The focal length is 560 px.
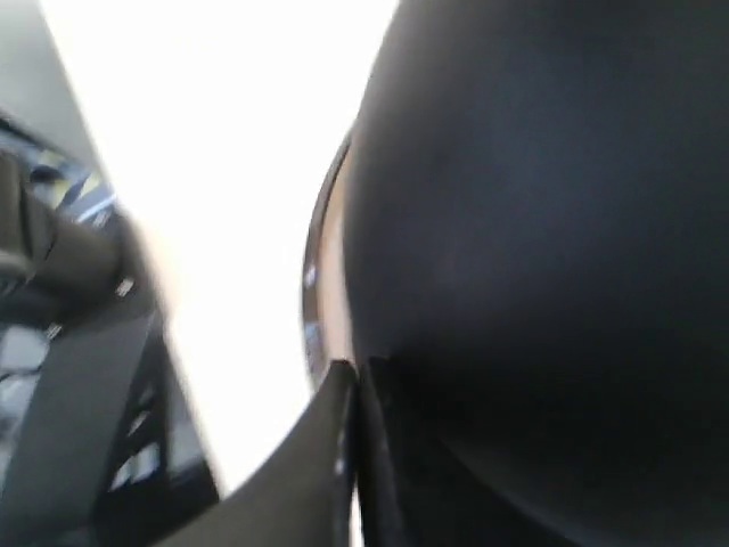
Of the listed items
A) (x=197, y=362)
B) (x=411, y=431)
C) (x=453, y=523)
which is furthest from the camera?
(x=197, y=362)

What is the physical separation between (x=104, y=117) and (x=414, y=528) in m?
0.61

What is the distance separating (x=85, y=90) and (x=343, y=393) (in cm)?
60.7

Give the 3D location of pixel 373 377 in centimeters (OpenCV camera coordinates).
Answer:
(0.2, 2.4, 10.5)

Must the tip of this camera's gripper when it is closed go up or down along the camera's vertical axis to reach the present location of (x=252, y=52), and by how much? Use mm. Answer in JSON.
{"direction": "up", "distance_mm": 232}

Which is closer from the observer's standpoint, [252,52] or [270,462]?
[270,462]

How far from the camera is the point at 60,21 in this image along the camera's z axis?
0.65 m

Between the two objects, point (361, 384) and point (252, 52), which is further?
point (252, 52)

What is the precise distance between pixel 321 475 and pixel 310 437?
0.01 m

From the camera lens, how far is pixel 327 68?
1.819 feet

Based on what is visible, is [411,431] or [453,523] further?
[411,431]

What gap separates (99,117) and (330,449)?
589 millimetres

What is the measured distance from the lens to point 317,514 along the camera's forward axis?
65mm

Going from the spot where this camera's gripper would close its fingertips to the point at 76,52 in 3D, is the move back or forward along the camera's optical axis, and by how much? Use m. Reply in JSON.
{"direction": "forward", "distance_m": 0.502}

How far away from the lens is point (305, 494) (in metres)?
0.07

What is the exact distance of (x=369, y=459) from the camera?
9.0 centimetres

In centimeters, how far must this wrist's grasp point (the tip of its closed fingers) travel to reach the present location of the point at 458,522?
5.8

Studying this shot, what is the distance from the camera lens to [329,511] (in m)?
0.07

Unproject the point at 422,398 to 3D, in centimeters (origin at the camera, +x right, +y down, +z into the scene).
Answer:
(1.2, 3.0, 11.2)

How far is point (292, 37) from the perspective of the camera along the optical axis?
57.8cm

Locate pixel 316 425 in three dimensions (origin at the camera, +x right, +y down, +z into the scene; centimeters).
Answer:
(-0.7, 2.8, 8.8)

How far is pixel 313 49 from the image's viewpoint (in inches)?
22.33

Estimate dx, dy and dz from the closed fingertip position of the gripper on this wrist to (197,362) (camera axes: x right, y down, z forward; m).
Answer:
(-0.135, 0.063, 0.342)

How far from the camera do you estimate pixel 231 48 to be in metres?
0.59

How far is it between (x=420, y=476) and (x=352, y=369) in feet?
0.13

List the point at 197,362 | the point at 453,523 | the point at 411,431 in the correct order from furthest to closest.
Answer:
the point at 197,362 → the point at 411,431 → the point at 453,523

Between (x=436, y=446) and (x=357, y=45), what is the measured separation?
1.734ft
